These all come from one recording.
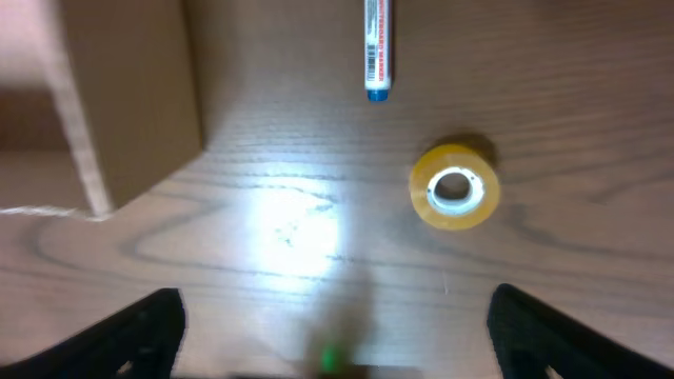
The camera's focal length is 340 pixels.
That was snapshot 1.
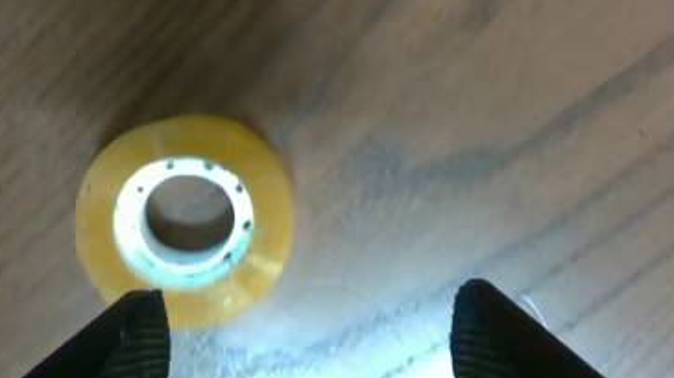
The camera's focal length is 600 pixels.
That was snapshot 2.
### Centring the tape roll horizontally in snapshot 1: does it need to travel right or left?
Left.

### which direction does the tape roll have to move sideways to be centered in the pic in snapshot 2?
Right.

